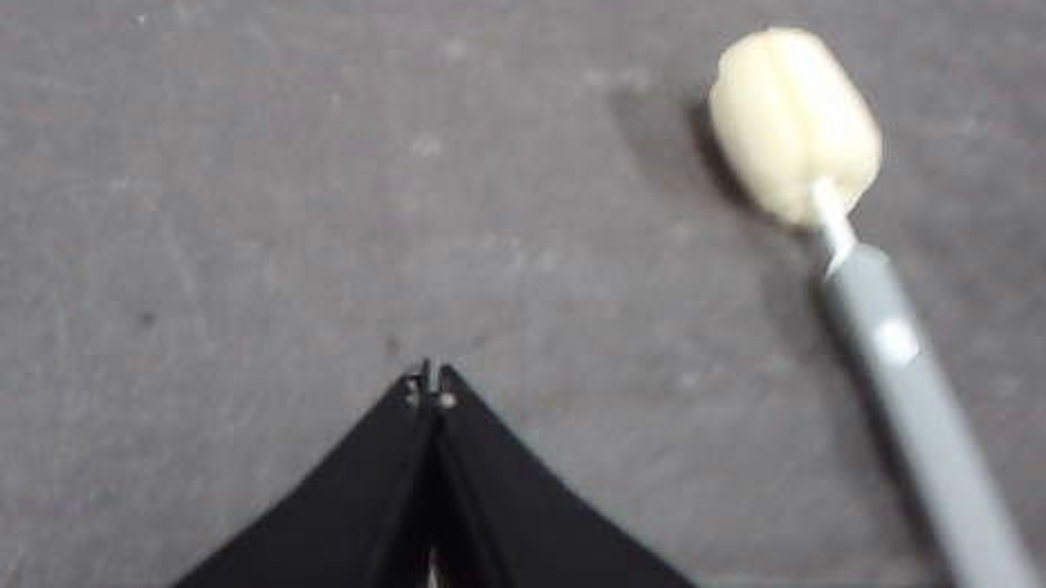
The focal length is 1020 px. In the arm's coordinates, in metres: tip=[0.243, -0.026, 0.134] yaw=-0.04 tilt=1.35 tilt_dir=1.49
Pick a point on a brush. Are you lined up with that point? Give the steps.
Brush: pixel (851, 319)
Going straight down, the gripper lands: below the image
Gap right in the image ≈ 0.162 m
Gap up in the image ≈ 0.166 m
Image right, in the arm's axes = (cos(yaw), sin(yaw)) = (cos(-0.04), sin(-0.04)) = (0.999, -0.040)
Image up, in the arm's axes = (-sin(yaw), cos(yaw)) = (0.040, 0.999)
Move = gap right * image right + gap up * image up = 0.162 * (0.999, -0.040) + 0.166 * (0.040, 0.999) = (0.168, 0.159) m
Goal = tip + move = (0.243, -0.026) + (0.168, 0.159) = (0.411, 0.133) m
Length of the move = sqrt(0.168^2 + 0.159^2) = 0.231 m
Lined up (within 0.02 m)? 0.231 >= 0.02, so no
